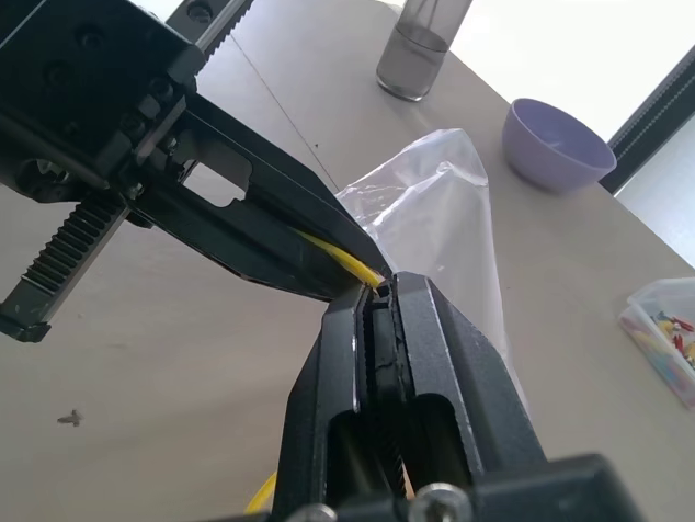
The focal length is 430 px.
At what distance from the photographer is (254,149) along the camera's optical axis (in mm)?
117

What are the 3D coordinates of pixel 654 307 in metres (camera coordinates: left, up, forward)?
(-0.272, -0.041, 0.381)

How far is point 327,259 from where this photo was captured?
11.6cm

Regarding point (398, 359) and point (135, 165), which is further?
point (135, 165)

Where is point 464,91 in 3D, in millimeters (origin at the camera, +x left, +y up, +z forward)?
(-167, 242, 615)

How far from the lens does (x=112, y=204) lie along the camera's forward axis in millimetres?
112

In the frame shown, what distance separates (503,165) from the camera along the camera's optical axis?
496 mm

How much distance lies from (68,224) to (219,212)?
0.040 metres

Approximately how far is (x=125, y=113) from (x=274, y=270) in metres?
0.050

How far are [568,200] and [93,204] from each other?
50.7cm

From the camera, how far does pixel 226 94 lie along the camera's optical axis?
14.94 inches

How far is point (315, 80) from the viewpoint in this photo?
45.0 cm

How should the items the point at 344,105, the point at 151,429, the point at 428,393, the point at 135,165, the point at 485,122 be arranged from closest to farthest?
1. the point at 428,393
2. the point at 135,165
3. the point at 151,429
4. the point at 344,105
5. the point at 485,122

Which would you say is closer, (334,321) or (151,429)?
(334,321)

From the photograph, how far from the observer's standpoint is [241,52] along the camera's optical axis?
434 mm

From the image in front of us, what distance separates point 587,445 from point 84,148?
29.1 centimetres

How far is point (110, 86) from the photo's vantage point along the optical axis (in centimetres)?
9.1

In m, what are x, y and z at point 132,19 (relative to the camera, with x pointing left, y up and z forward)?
(0.046, 0.051, 0.090)

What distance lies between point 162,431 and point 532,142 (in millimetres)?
445

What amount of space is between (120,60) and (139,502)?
153 millimetres

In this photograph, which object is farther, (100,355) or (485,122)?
(485,122)

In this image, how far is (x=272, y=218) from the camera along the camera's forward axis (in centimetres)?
11.6

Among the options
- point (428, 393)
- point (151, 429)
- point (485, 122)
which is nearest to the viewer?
point (428, 393)
